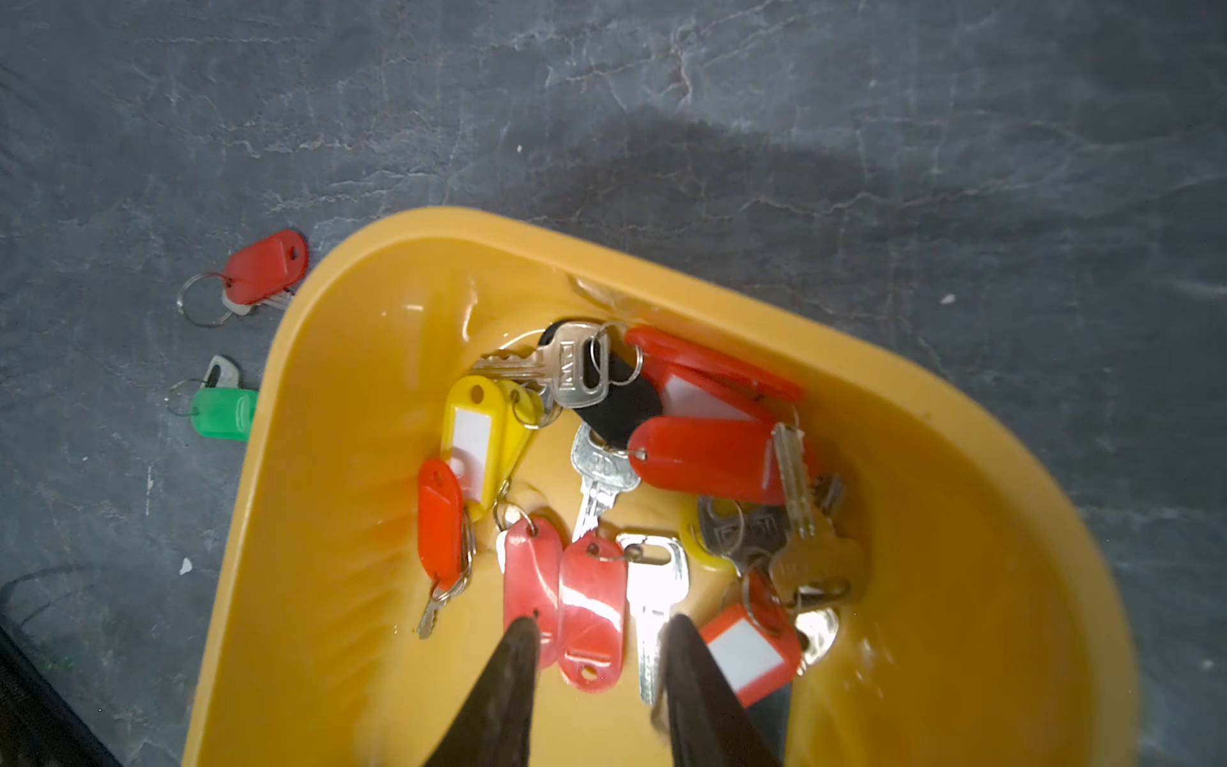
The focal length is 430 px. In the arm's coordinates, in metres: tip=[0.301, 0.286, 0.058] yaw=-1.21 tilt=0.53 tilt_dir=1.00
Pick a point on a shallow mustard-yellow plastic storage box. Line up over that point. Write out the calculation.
Shallow mustard-yellow plastic storage box: at (978, 666)
Going straight down, the gripper lands at: (649, 545)
Gap right in the image: about 0.069 m
Gap up in the image: about 0.005 m (measured parallel to the ground, though from here the point appears below the landing spot)
Image right, in the arm's axes = (cos(yaw), sin(yaw)) = (cos(-1.21), sin(-1.21)) = (0.353, -0.936)
Image up, in the arm's axes = (-sin(yaw), cos(yaw)) = (0.936, 0.353)
Move = gap right * image right + gap up * image up = 0.069 * (0.353, -0.936) + 0.005 * (0.936, 0.353) = (0.029, -0.063) m
Goal = tip + move = (0.301, 0.286) + (0.029, -0.063) = (0.330, 0.223) m
Distance to move = sqrt(0.029^2 + (-0.063)^2) = 0.069 m
Lined up already (within 0.02 m)? 0.069 >= 0.02, so no
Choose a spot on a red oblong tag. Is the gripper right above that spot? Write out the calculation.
Red oblong tag: at (594, 579)
Going straight down, the gripper lands at: (649, 545)
Gap right in the image: about -0.017 m
Gap up in the image: about -0.010 m
Image right, in the arm's axes = (cos(yaw), sin(yaw)) = (cos(-1.21), sin(-1.21)) = (0.353, -0.936)
Image up, in the arm's axes = (-sin(yaw), cos(yaw)) = (0.936, 0.353)
Move = gap right * image right + gap up * image up = -0.017 * (0.353, -0.936) + (-0.010) * (0.936, 0.353) = (-0.015, 0.012) m
Goal = tip + move = (0.301, 0.286) + (-0.015, 0.012) = (0.286, 0.298) m
Distance to move = sqrt((-0.015)^2 + 0.012^2) = 0.019 m
Lined up (within 0.02 m)? 0.019 < 0.02, so yes
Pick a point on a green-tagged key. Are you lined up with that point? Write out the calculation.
Green-tagged key: at (223, 408)
Going straight down, the gripper lands at: (649, 545)
Gap right in the image: about -0.200 m
Gap up in the image: about 0.033 m
Image right, in the arm's axes = (cos(yaw), sin(yaw)) = (cos(-1.21), sin(-1.21)) = (0.353, -0.936)
Image up, in the arm's axes = (-sin(yaw), cos(yaw)) = (0.936, 0.353)
Move = gap right * image right + gap up * image up = -0.200 * (0.353, -0.936) + 0.033 * (0.936, 0.353) = (-0.040, 0.199) m
Goal = tip + move = (0.301, 0.286) + (-0.040, 0.199) = (0.261, 0.485) m
Distance to move = sqrt((-0.040)^2 + 0.199^2) = 0.203 m
Lined up (within 0.02 m)? 0.203 >= 0.02, so no
